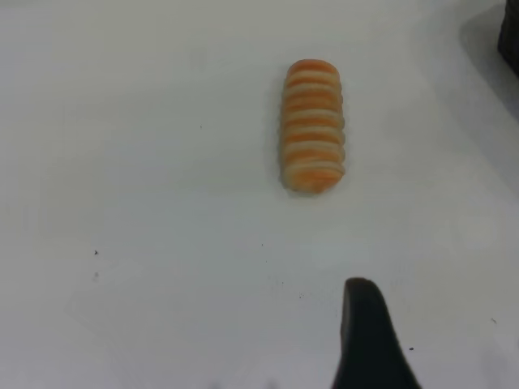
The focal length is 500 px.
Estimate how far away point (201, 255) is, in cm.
47.2
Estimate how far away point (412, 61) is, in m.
0.576
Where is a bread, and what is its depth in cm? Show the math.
Location: (312, 119)
Endpoints: (312, 59), (312, 192)
Apparent span = 192 − 59 = 133 px
Actual span ≈ 14.2 cm
Distance = focal length × actual span ÷ apparent span = 500 × 14.2 ÷ 133 = 53.4 cm
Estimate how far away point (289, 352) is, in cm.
44.4
